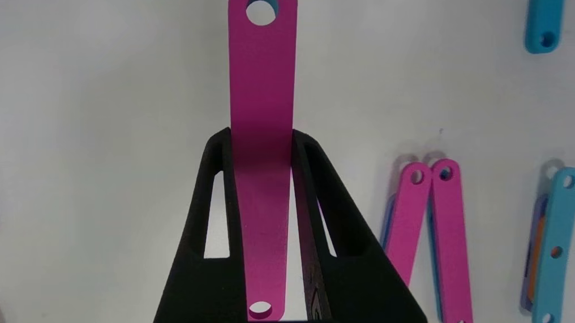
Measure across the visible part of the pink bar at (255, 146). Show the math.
Physical span ≈ 1.9 cm
Opposite edges: (232, 146), (290, 146)
Span in pixels = 290 − 232 = 58 px
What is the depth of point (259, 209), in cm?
12.6
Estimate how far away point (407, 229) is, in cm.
23.2
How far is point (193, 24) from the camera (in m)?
0.208
